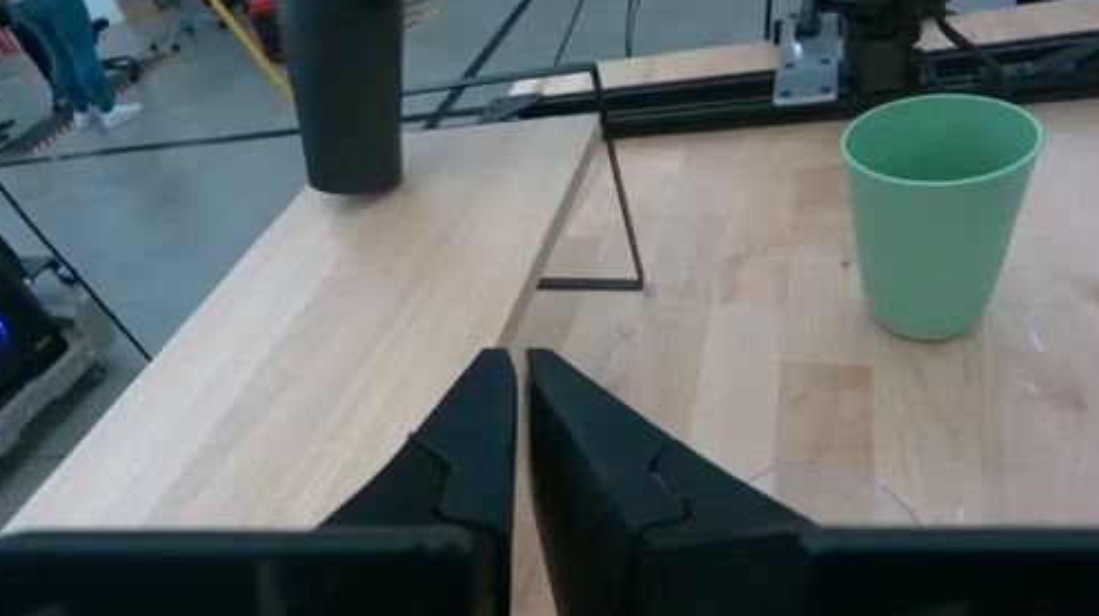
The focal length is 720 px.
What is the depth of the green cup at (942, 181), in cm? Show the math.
Actual span: about 13.6 cm
Edges: (942, 96), (942, 339)
Span in pixels = 339 - 96 = 243 px
Distance = focal length * actual span / span in pixels = 720 * 13.6 / 243 = 40.3 cm
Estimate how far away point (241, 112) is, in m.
3.716
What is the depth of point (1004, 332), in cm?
40.3
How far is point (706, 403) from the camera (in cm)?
43.1
